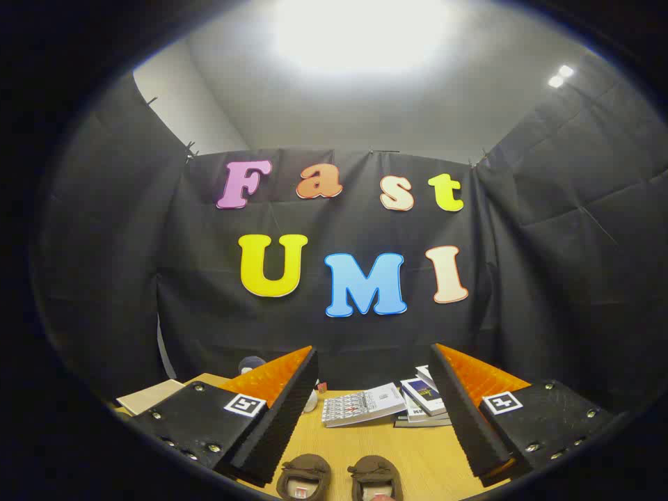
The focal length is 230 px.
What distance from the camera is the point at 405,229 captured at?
1.048 m

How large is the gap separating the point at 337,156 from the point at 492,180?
0.860 m

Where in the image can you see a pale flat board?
(148, 397)

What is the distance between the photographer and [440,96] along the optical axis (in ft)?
5.251

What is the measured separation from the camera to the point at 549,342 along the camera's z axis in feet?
1.559

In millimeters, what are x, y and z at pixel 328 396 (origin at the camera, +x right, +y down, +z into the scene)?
(-46, 589, 657)

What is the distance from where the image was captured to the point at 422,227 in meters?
1.047

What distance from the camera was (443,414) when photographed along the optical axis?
0.371 meters

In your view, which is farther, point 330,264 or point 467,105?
point 467,105

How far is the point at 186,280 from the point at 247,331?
16.69 inches

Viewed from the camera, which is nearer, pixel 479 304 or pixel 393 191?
pixel 479 304

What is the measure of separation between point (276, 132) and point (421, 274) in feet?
8.404

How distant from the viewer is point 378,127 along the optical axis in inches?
86.95

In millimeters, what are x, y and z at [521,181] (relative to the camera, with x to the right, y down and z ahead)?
(782, -359, 694)

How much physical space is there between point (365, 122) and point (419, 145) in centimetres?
74.4

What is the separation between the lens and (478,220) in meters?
1.007

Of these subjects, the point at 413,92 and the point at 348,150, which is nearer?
the point at 348,150

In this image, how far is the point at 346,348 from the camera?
888 mm
